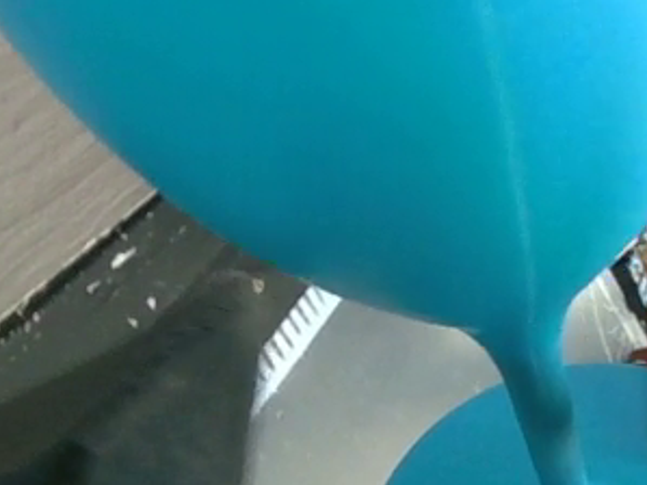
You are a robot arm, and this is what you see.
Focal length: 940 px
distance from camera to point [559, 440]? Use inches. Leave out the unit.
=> 5.2
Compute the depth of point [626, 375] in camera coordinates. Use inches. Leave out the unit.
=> 6.8
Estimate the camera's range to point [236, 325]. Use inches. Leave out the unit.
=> 5.4
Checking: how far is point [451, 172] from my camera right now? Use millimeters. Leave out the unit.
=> 78
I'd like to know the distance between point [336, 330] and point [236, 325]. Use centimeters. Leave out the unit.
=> 49.7
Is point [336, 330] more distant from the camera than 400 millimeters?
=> yes
